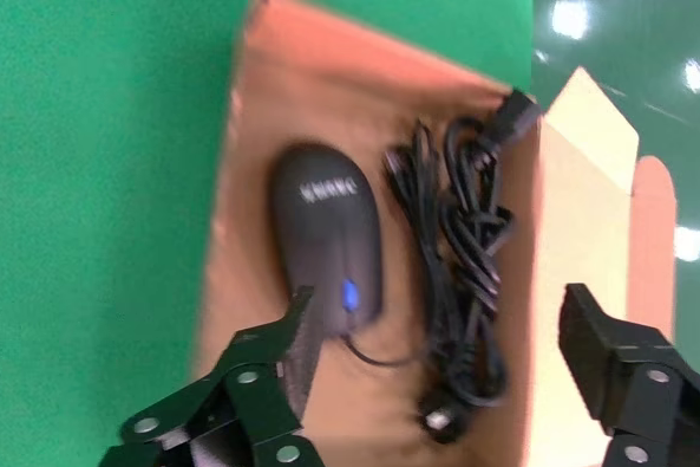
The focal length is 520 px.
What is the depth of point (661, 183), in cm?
47.4
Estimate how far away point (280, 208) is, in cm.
26.9
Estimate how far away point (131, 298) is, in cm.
24.2
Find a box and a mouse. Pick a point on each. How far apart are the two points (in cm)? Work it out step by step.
Box: at (333, 85), depth ≈ 30.5 cm
Mouse: at (326, 224), depth ≈ 26.8 cm
Difference across the image ≈ 8.7 cm
Depth difference = 30.5 − 26.8 = 3.7 cm
Straight-line distance = √(difference across the image² + depth difference²) = √(8.7² + 3.7²) = 9.5 cm
